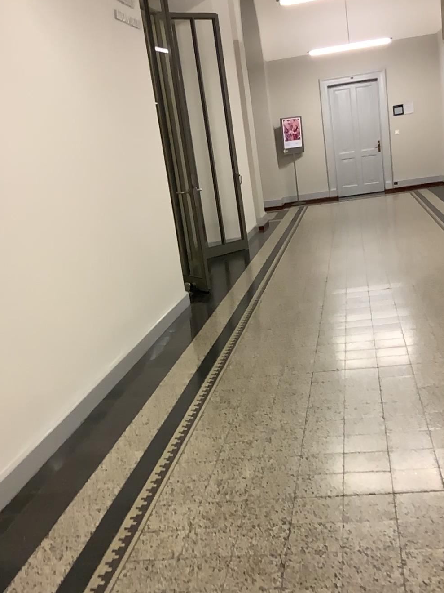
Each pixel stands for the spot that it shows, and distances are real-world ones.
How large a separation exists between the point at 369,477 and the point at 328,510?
0.32 m

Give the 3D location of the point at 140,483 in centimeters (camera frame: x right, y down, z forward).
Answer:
(-38, 86, 328)

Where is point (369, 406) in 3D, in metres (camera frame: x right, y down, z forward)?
(0.79, 0.59, 3.77)

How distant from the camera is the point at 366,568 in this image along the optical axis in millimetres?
2357

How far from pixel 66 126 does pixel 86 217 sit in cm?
57

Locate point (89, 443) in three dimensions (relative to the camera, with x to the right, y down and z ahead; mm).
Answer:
(-720, 801, 3887)

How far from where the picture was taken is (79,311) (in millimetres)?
4356

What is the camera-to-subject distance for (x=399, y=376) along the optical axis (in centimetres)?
415

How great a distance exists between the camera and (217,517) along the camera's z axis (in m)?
2.85

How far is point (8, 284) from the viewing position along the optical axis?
3.54 metres

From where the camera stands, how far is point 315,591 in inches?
89.6

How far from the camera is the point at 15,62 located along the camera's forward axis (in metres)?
3.93

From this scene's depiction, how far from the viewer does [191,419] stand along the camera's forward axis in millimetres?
3980

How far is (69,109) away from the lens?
463cm
